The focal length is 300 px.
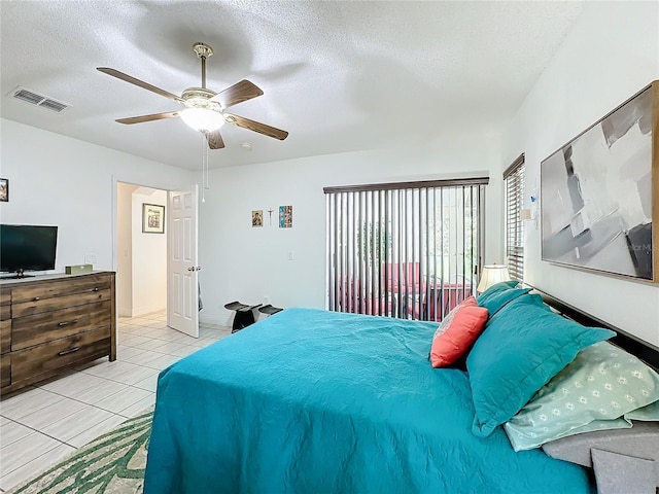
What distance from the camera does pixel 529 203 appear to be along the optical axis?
7.77 feet

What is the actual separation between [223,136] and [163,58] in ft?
4.91

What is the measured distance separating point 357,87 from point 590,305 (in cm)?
203

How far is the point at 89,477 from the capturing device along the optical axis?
175 cm

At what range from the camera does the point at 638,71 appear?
3.70 ft

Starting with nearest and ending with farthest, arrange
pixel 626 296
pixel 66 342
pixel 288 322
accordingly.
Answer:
pixel 626 296, pixel 288 322, pixel 66 342

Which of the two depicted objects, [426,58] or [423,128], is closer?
[426,58]

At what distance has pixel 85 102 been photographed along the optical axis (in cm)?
258

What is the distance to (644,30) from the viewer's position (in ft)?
3.61

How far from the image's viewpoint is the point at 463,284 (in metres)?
3.60

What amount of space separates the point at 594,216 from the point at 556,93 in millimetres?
966

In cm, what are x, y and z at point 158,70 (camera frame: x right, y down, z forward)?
(-117, -121, 206)

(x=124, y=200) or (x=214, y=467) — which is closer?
(x=214, y=467)

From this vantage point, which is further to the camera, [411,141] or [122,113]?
[411,141]

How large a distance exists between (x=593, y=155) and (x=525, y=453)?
1.29 metres

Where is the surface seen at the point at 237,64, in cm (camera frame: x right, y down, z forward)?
(-61, -122, 200)

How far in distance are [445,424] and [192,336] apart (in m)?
4.05

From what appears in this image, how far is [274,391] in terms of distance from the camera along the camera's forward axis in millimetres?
1351

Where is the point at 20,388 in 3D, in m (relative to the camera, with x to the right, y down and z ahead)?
(-2.75, 1.26, 2.68)

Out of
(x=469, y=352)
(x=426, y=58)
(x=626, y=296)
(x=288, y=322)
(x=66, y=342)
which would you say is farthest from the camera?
(x=66, y=342)

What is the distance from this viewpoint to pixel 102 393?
2.72 m

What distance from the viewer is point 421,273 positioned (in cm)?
373

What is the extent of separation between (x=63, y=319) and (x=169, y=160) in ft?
8.03
